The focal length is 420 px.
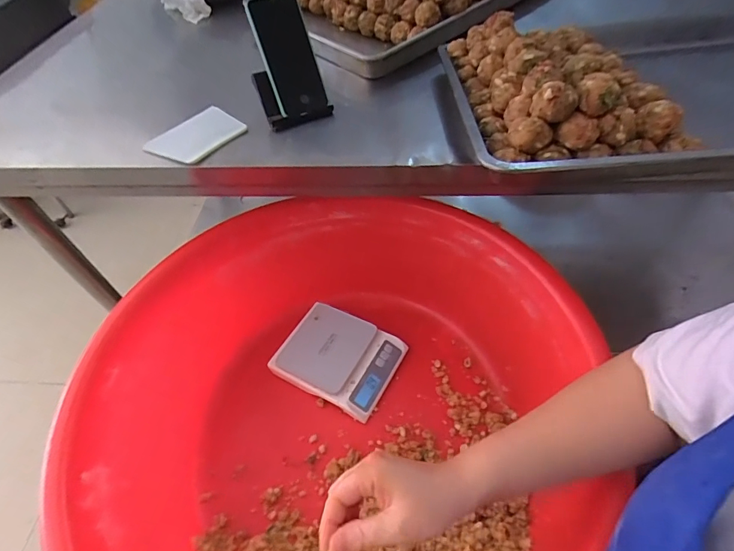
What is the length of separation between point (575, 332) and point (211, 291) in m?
0.539

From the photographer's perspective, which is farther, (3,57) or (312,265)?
(3,57)

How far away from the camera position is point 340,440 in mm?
633

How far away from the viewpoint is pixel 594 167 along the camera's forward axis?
18.24 inches

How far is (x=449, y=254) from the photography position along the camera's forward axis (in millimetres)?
699

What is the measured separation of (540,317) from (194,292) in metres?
0.520

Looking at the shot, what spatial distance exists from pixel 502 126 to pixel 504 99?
0.045 metres

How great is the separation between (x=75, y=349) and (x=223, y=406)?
0.815 m

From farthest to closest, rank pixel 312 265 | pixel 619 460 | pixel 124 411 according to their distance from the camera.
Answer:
pixel 312 265, pixel 124 411, pixel 619 460

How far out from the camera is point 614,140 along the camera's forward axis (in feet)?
1.584

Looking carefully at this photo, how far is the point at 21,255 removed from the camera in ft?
4.520

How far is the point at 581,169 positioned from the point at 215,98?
53.1 centimetres

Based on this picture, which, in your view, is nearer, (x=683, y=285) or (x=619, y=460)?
(x=619, y=460)

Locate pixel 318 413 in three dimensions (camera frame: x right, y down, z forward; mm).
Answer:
(-77, 219, 664)

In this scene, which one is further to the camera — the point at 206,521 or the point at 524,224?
the point at 524,224

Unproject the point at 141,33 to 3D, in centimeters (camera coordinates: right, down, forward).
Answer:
(-45.1, -48.3, 83.7)

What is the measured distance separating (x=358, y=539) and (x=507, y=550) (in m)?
0.211

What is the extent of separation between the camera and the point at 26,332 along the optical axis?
48.52 inches

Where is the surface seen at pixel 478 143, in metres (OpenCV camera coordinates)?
(0.136, -0.161, 0.510)

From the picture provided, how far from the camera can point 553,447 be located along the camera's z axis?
1.219 ft

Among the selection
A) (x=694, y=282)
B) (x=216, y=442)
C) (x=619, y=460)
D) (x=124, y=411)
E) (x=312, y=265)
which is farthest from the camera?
(x=694, y=282)

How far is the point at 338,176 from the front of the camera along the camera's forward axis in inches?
22.66

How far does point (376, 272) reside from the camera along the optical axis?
77.2cm
